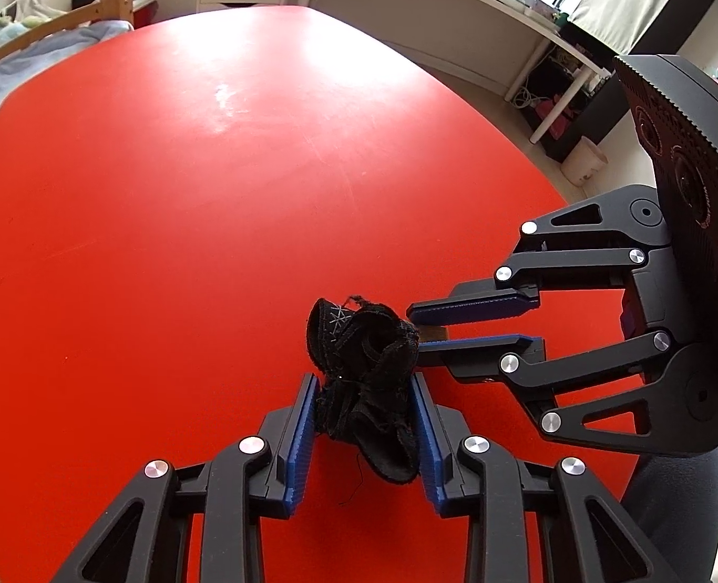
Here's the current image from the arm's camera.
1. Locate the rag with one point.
(366, 370)
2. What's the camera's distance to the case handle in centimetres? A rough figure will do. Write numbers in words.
Not in view
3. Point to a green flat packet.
Green flat packet not visible
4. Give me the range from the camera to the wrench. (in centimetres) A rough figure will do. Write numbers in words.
No wrench in view
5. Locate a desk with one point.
(161, 223)
